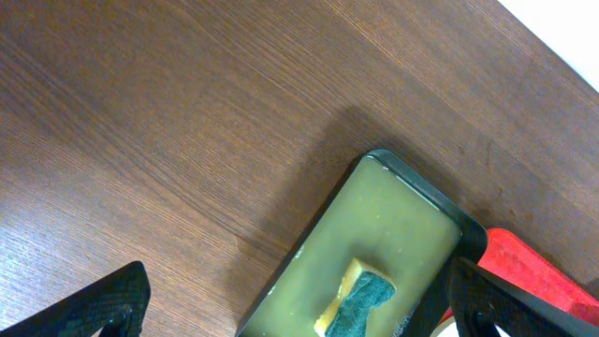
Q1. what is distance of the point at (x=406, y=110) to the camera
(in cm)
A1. I'd say 35.8 centimeters.

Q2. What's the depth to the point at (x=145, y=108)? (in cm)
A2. Roughly 30.3 centimeters.

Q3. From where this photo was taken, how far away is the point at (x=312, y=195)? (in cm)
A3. That's 34.2 centimeters.

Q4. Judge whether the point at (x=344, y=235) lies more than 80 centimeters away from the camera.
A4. No

